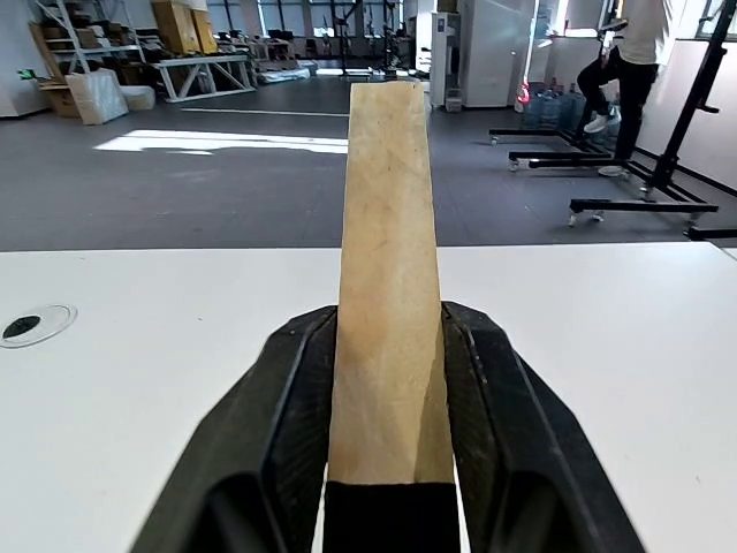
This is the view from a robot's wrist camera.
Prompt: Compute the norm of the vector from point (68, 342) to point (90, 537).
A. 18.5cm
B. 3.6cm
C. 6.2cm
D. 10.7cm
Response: A. 18.5cm

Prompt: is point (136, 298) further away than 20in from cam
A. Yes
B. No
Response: B. No

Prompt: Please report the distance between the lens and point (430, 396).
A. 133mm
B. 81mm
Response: B. 81mm

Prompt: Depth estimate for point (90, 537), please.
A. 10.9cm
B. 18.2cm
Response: B. 18.2cm

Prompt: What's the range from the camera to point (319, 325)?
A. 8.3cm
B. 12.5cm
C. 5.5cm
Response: A. 8.3cm

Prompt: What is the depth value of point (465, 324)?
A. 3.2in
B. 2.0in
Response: A. 3.2in

